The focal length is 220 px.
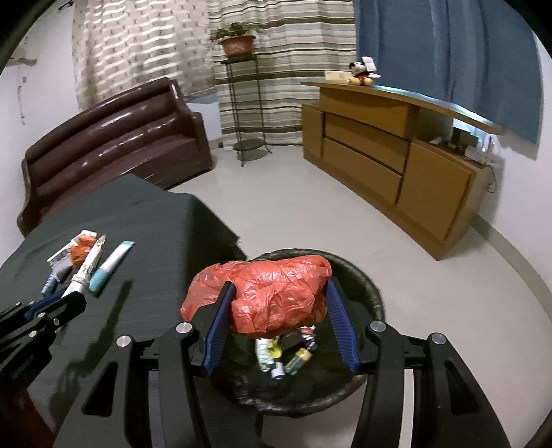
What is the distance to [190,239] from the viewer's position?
0.23 m

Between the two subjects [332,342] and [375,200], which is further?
[375,200]

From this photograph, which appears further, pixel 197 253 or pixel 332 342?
pixel 332 342

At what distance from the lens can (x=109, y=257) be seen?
20.6cm

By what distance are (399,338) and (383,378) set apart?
0.02 meters

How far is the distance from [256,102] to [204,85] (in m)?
0.61

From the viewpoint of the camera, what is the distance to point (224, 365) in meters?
0.21

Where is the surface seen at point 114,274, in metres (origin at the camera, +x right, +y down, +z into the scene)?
(-0.178, 0.053, 0.182)

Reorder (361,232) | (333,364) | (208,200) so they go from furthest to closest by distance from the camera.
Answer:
(208,200) > (361,232) > (333,364)

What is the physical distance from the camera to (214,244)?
31.1 centimetres

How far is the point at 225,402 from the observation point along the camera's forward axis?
5.85 inches

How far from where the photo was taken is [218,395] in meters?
0.15

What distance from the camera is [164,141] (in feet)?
5.33

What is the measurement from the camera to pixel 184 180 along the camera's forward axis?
169.2 cm

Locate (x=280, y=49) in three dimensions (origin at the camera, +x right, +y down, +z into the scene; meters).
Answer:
(0.024, -1.526, 1.416)

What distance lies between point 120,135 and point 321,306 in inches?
87.32

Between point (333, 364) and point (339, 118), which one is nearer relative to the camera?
point (333, 364)

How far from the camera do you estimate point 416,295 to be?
27.32 inches

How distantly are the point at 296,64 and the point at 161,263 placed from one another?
75.93 inches

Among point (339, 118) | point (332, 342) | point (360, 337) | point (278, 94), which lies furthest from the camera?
point (278, 94)

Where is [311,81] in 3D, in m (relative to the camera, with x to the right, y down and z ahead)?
(0.222, -0.909, 1.143)

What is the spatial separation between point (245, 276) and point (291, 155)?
6.009 ft

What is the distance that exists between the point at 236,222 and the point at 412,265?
92.1cm
